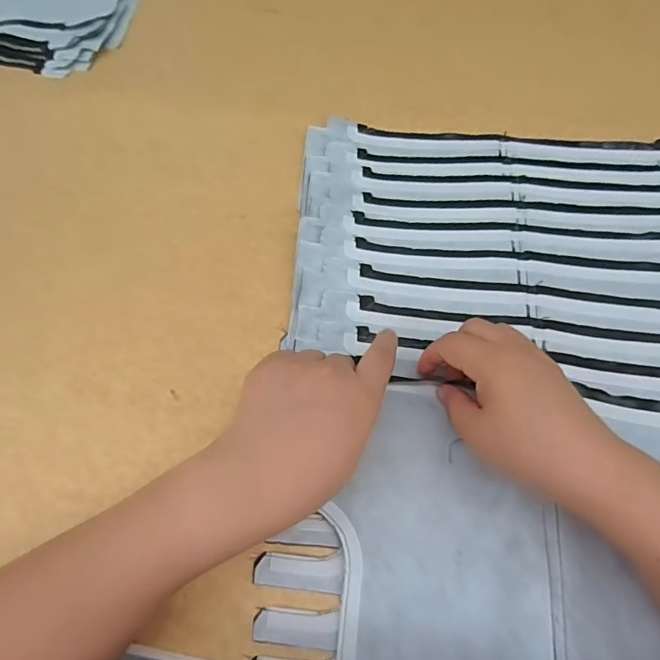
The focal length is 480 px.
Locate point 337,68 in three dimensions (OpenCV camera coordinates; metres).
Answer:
(0.005, -0.270, 0.517)

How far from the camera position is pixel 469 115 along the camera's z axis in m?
0.486

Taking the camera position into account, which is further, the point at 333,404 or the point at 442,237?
the point at 442,237

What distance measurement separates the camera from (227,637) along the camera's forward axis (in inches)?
10.94

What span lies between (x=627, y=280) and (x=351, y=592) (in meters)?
0.317

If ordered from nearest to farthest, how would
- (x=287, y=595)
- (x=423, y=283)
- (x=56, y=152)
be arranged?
(x=287, y=595) → (x=423, y=283) → (x=56, y=152)

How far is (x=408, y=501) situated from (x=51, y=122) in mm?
481

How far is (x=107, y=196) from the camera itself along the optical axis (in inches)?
16.79

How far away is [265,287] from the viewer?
0.395 meters

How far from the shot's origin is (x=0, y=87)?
47.7 centimetres

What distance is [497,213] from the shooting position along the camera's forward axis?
16.83 inches

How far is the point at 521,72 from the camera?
544 mm

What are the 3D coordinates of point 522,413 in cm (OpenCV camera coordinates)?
(10.4, 4.7, 27.1)

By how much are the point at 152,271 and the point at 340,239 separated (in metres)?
0.159

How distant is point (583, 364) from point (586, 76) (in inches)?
13.95

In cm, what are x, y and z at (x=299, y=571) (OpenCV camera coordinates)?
(-2.0, 15.4, 29.6)

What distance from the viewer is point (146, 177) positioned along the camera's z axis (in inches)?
17.37

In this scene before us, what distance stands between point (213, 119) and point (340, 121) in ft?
0.406

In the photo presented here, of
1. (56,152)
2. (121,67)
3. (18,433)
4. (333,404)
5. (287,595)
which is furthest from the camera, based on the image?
(121,67)

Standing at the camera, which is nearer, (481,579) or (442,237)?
(481,579)

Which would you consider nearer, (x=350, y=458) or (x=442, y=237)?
(x=350, y=458)

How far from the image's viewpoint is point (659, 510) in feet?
0.816

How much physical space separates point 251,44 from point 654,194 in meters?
0.419
